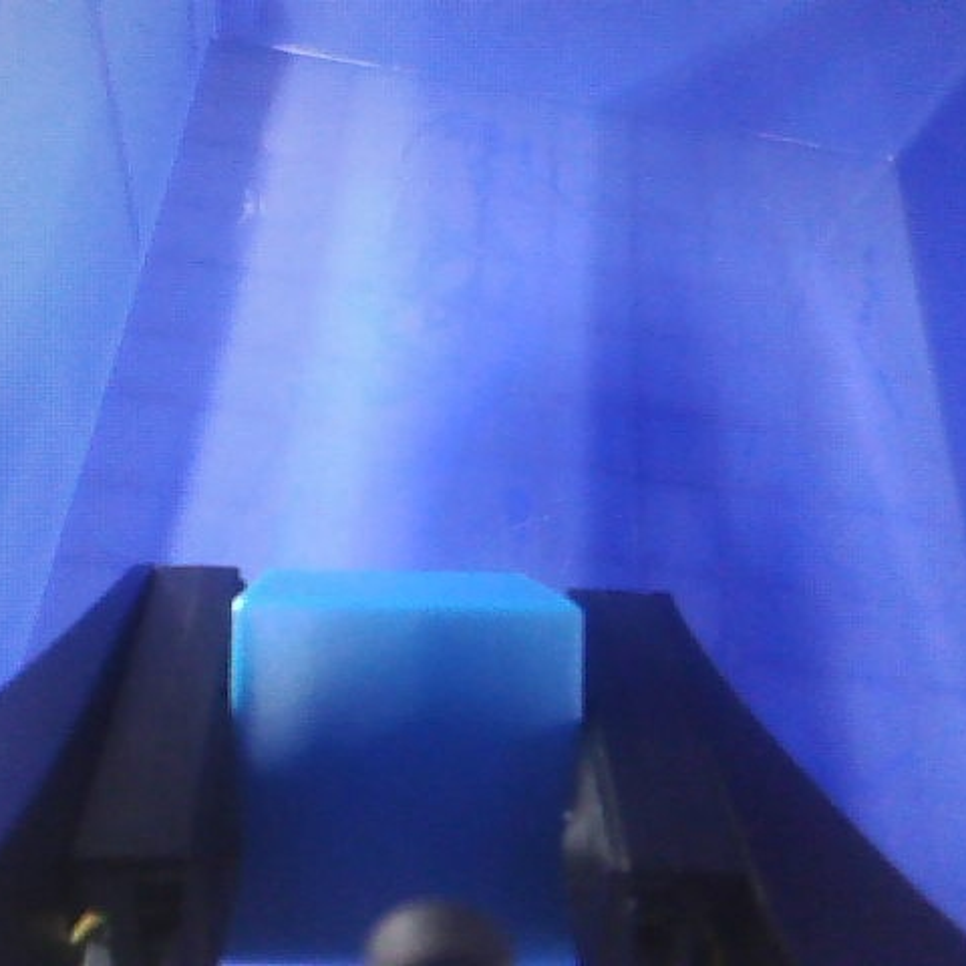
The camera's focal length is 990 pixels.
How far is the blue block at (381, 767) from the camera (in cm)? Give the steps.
Actual size ≈ 3.1 cm
Endpoints: (241, 765), (573, 770)
Size in the image = √((573 − 241)² + (770 − 765)²) = 332 px
Distance = focal length × actual size / size in the image = 990 × 3.1 / 332 = 9.2 cm
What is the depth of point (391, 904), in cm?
9.4
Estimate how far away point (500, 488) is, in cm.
34.4
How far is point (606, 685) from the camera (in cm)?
9.5
